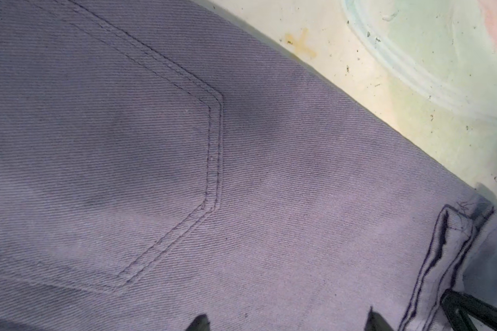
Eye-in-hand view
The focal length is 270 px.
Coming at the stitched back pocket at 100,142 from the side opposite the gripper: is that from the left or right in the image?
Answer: Left.
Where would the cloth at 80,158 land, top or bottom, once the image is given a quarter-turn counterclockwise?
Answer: Bottom.
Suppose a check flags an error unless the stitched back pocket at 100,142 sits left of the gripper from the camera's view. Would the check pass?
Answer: Yes.
